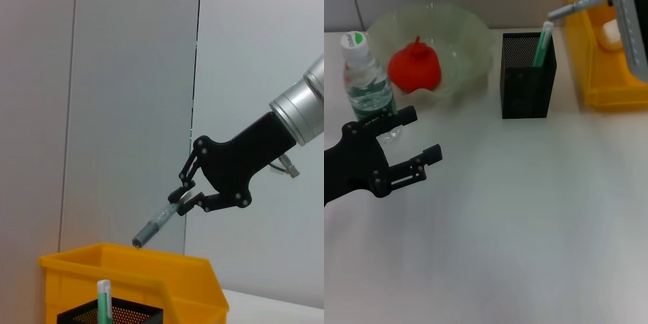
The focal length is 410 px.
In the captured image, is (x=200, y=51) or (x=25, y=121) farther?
(x=200, y=51)

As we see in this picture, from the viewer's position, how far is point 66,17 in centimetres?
56.3

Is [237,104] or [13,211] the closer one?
[13,211]

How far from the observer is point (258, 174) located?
85.8 cm

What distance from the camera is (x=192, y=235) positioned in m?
0.911

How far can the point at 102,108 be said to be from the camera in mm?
641

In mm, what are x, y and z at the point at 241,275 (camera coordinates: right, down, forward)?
(169, 239, 865)

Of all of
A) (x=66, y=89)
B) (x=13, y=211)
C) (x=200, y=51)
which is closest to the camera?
(x=13, y=211)

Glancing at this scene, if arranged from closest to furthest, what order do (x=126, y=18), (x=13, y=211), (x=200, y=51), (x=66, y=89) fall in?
1. (x=13, y=211)
2. (x=66, y=89)
3. (x=126, y=18)
4. (x=200, y=51)

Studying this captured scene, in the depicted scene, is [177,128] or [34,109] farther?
[177,128]

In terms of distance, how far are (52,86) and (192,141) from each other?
432 mm

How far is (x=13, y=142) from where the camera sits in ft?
1.646

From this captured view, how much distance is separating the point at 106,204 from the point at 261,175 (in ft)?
1.171

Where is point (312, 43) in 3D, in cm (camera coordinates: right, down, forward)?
(30.3, -23.7, 82.5)

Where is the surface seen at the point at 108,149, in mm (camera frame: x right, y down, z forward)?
(-86, -19, 661)

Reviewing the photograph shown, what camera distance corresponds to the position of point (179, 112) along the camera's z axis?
86.9 centimetres

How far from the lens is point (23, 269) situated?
52.4 centimetres

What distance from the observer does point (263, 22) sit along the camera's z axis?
0.865 m

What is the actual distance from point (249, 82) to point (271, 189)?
0.231 m

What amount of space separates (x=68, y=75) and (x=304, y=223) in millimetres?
540

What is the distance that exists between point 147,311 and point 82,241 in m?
0.240

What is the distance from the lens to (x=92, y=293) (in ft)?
1.657

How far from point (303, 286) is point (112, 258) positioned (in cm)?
41.3
